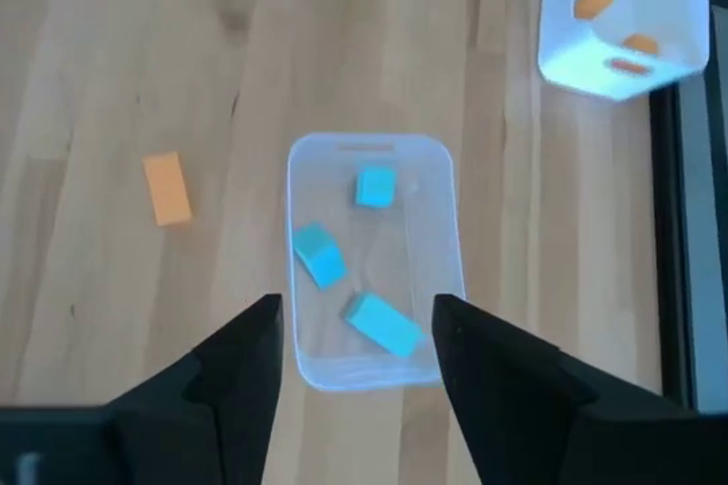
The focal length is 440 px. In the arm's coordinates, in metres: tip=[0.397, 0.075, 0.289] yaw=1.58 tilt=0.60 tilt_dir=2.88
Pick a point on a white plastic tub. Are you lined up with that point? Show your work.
White plastic tub: at (397, 240)
Where the gripper would land if lowered straight down: (263, 328)
Error right in the image ≈ 0.131 m
Error up in the image ≈ 0.086 m
Image right, in the arm's axes = (cos(yaw), sin(yaw)) = (cos(1.58), sin(1.58)) = (-0.009, 1.000)
Image up, in the arm's axes = (-sin(yaw), cos(yaw)) = (-1.000, -0.009)
Move = error right × image right + error up × image up = 0.131 × (-0.009, 1.000) + 0.086 × (-1.000, -0.009) = (-0.087, 0.130) m
New position = tip + move = (0.397, 0.075) + (-0.087, 0.130) = (0.310, 0.205) m
Length of the move = √((-0.087)² + 0.130²) = 0.156 m
Lined up (within 0.02 m)? 0.156 ≥ 0.02, so no
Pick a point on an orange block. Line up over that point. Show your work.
Orange block: at (163, 169)
Where the gripper would land if lowered straight down: (263, 328)
Error right in the image ≈ -0.094 m
Error up in the image ≈ 0.140 m
Image right, in the arm's axes = (cos(yaw), sin(yaw)) = (cos(1.58), sin(1.58)) = (-0.009, 1.000)
Image up, in the arm's axes = (-sin(yaw), cos(yaw)) = (-1.000, -0.009)
Move = error right × image right + error up × image up = -0.094 × (-0.009, 1.000) + 0.140 × (-1.000, -0.009) = (-0.139, -0.095) m
New position = tip + move = (0.397, 0.075) + (-0.139, -0.095) = (0.258, -0.020) m
Length of the move = √((-0.139)² + (-0.095)²) = 0.168 m
Lined up before the move (within 0.02 m)? 0.168 ≥ 0.02, so no
